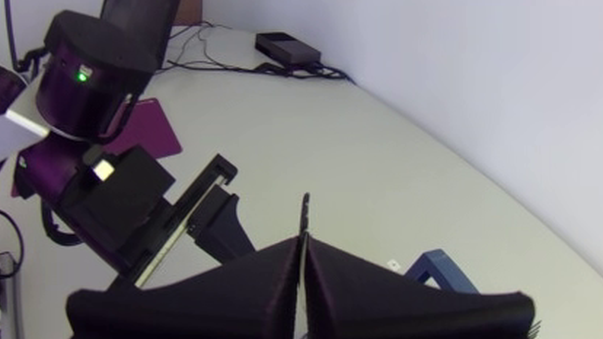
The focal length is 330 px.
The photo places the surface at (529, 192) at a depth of 0.595 meters.
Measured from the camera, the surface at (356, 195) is 0.563 meters away.
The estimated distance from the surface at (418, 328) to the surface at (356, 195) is 0.530 meters.
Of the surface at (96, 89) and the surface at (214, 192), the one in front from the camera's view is the surface at (96, 89).
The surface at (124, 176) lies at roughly 0.138 meters from the camera.
